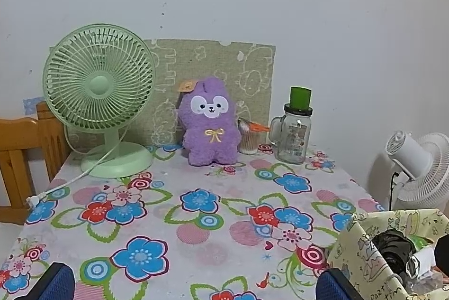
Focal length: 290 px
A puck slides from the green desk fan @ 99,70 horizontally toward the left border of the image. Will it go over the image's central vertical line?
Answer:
No.
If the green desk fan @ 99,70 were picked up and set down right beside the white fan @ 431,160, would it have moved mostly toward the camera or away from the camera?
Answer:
Away from the camera.
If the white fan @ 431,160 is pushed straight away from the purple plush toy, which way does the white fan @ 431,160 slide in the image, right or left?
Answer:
Right.
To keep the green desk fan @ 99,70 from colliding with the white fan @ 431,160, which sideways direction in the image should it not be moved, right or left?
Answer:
Right.
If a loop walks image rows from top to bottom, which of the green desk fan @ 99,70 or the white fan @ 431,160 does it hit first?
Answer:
The green desk fan.
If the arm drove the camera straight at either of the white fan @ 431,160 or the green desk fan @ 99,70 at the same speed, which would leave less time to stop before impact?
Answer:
The green desk fan.
